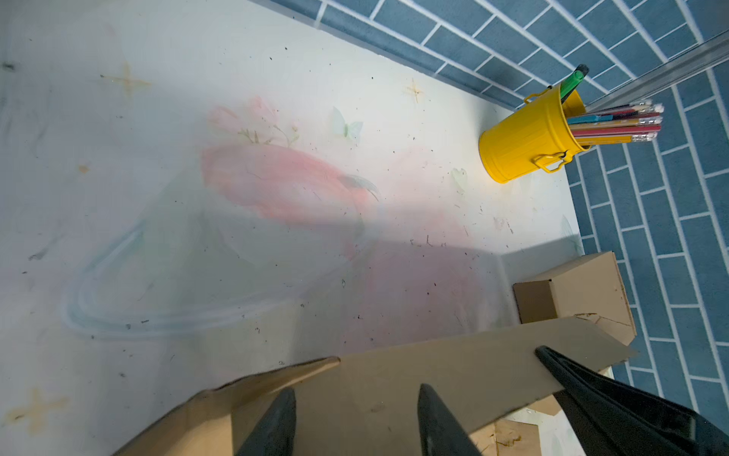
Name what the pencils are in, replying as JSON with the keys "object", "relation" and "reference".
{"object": "pencils", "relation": "in", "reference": "yellow bucket-shaped cup"}

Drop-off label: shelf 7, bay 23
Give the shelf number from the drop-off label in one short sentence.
The label says shelf 7.

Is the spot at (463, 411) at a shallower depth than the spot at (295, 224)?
yes

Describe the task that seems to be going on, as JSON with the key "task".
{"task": "handling a cardboard box with a gripper"}

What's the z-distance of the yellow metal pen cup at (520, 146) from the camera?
38.1 cm

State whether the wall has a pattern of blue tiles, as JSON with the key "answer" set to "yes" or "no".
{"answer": "yes"}

